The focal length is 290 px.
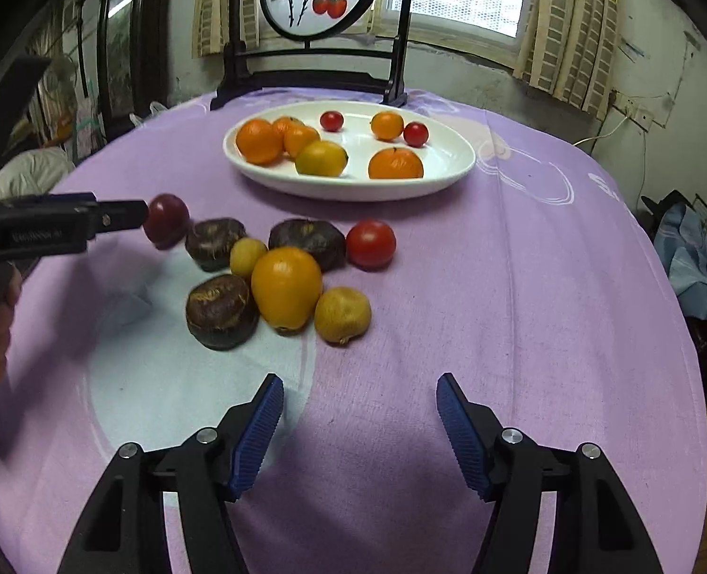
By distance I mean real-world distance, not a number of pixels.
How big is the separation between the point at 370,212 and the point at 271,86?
449 millimetres

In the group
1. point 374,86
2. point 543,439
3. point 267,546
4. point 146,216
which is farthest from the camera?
point 374,86

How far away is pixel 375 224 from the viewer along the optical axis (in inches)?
6.86

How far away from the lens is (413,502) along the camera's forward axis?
0.10 metres

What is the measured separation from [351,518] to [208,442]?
69mm

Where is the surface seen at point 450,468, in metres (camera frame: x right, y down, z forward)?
(0.043, 0.081, 0.106)

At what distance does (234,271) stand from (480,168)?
0.913 feet

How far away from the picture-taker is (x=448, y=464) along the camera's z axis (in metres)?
0.11

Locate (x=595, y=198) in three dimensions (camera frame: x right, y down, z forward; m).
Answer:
(0.334, -0.131, 0.285)

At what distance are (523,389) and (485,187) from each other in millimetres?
209

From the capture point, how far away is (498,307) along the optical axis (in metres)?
0.17

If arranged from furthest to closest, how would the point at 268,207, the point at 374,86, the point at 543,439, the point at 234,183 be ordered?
1. the point at 374,86
2. the point at 234,183
3. the point at 268,207
4. the point at 543,439

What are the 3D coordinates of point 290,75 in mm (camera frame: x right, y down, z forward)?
(-122, -405, 438)

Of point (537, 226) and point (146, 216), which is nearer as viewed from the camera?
point (146, 216)

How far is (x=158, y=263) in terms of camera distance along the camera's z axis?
17.7 centimetres

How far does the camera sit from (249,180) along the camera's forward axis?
24.7cm

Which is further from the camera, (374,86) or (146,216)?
(374,86)

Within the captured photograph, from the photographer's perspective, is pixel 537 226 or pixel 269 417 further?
pixel 537 226

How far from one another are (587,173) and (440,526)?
51.5 cm

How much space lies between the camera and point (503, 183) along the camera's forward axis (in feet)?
0.88

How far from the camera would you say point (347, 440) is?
115mm

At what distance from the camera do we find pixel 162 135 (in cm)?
34.6

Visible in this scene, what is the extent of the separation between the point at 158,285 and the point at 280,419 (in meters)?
0.12
